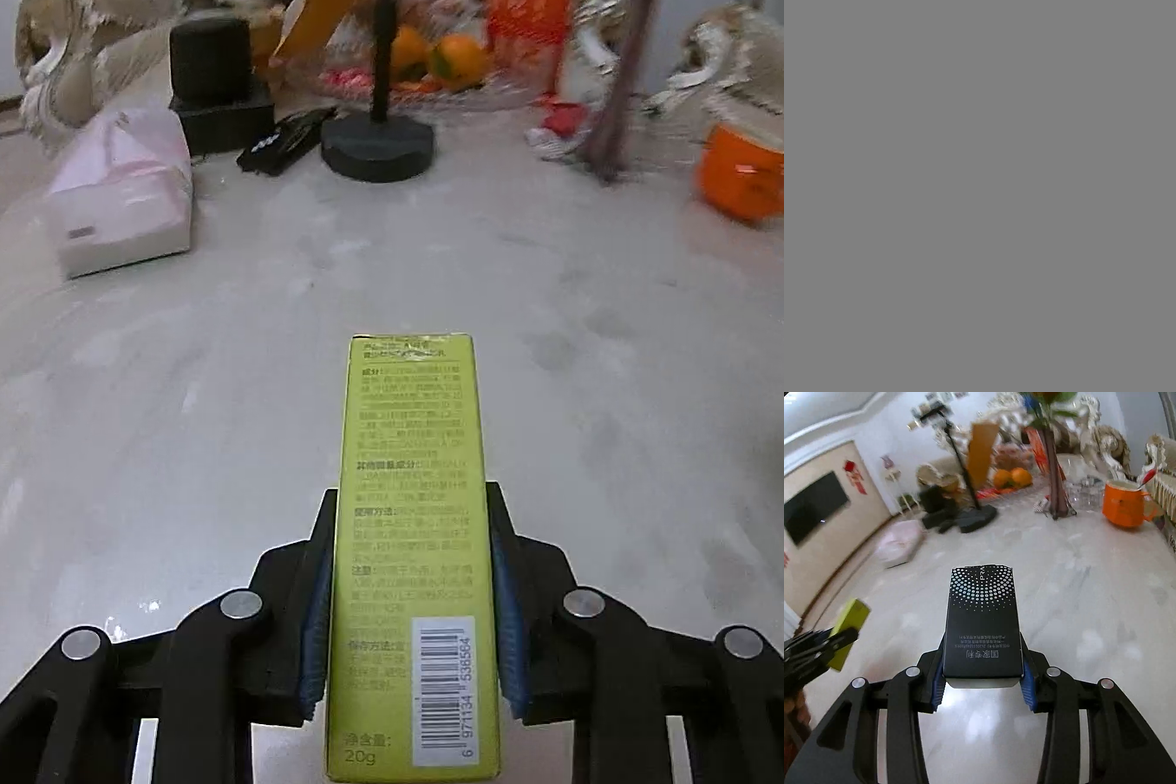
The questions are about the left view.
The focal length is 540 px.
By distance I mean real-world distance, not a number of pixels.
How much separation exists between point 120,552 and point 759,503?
273mm

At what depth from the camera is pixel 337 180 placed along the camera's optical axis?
38.9cm

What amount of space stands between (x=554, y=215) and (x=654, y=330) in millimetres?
135

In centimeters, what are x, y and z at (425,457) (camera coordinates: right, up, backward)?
(0.7, -1.3, -10.5)

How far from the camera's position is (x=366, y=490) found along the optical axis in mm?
102

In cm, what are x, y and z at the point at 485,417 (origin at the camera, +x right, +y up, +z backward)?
(4.1, -1.1, -23.2)

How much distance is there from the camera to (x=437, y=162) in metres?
0.422

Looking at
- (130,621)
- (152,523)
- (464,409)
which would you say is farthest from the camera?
(152,523)

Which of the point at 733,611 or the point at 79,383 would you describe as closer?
the point at 733,611

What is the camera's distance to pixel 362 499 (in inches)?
3.99

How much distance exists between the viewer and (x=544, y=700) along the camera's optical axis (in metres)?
0.064

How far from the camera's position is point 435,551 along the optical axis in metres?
0.094

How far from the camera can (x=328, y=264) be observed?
307mm

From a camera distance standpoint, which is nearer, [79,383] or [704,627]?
[704,627]

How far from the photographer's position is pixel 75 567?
0.168 metres

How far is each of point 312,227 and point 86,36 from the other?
1247mm

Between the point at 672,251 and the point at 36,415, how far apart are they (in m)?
0.420

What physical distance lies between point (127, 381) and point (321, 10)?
1.724 ft

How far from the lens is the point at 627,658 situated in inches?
2.47

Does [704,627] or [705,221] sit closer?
[704,627]

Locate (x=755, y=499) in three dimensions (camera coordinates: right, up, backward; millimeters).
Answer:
(168, -51, -203)

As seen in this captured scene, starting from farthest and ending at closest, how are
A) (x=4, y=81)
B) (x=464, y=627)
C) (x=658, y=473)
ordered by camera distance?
(x=4, y=81) → (x=658, y=473) → (x=464, y=627)

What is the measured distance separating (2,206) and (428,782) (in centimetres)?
215.4
